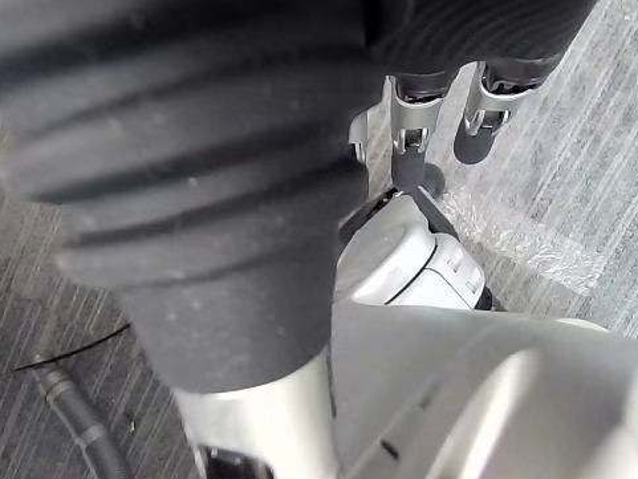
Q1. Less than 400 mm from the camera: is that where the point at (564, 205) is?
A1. No.

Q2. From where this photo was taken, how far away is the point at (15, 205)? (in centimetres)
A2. 62.3 cm.

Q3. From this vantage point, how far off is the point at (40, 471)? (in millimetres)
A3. 641 mm.

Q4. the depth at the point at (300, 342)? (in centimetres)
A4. 6.0 cm.

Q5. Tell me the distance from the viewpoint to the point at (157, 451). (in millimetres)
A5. 634 mm.

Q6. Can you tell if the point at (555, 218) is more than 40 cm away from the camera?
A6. Yes.

